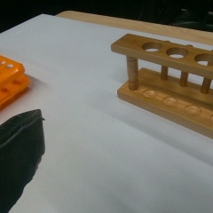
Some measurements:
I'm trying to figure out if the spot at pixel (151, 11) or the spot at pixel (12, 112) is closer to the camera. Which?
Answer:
the spot at pixel (12, 112)
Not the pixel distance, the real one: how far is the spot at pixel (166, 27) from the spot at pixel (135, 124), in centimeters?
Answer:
34 cm
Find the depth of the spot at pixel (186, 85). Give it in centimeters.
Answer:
26 cm
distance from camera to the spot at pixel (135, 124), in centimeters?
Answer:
24 cm
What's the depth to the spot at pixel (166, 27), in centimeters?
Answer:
48 cm
